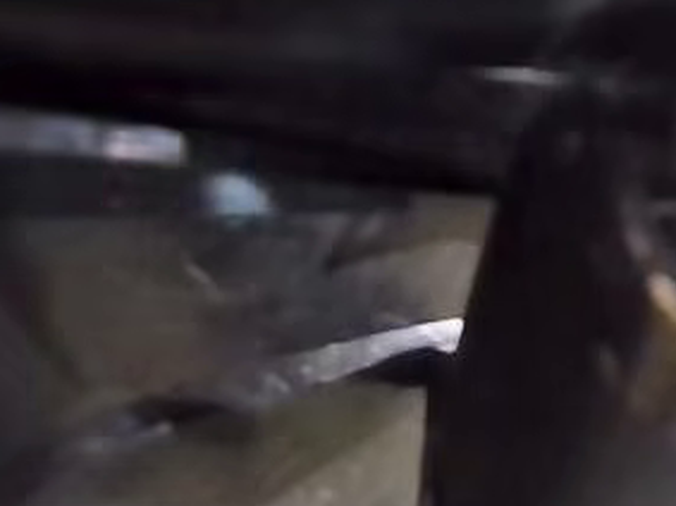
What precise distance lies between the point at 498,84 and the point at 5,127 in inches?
1.57

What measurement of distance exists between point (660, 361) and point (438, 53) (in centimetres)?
2.8

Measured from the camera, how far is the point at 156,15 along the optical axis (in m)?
0.052

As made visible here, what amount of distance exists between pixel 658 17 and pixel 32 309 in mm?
58

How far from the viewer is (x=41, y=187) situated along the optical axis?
0.063 meters

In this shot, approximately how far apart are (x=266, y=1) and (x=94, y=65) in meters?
0.016

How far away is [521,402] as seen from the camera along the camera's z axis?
64mm

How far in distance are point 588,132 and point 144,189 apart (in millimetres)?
39

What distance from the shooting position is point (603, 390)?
0.183 ft

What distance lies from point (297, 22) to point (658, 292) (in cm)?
3.2

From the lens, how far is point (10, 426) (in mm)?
71

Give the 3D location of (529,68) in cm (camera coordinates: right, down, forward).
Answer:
(1.4, -1.4, 5.4)

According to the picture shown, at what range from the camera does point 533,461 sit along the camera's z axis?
0.064 metres

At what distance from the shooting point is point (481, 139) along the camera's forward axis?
0.066 meters

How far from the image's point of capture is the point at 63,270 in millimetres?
67

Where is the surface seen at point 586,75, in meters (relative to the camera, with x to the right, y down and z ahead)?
(0.019, -0.014, 0.055)

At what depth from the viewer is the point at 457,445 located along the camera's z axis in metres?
0.073

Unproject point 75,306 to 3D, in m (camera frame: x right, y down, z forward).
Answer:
(-0.025, 0.005, 0.069)
